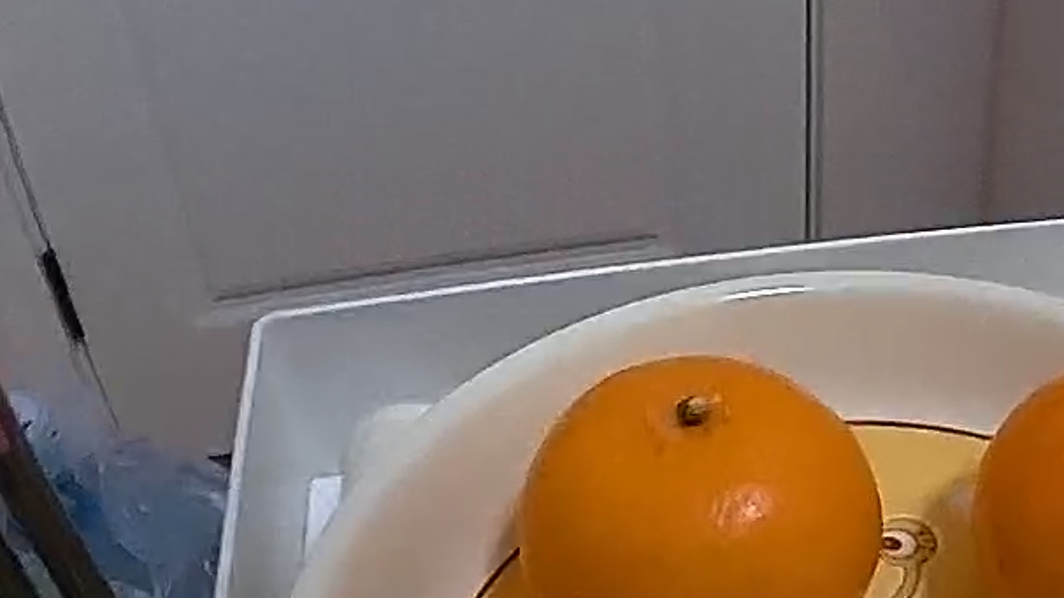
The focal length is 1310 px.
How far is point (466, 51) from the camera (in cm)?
116.0
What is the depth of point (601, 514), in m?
0.20
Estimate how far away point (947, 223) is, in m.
1.34
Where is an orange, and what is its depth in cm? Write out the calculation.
Location: (704, 514)
Edge pixels: (524, 491), (876, 557)
Apparent size = sqrt((876 - 524)**2 + (557 - 491)**2) = 358 px
Physical size ~ 5.9 cm
Distance = focal length * physical size / apparent size = 1310 * 5.9 / 358 = 21.6 cm
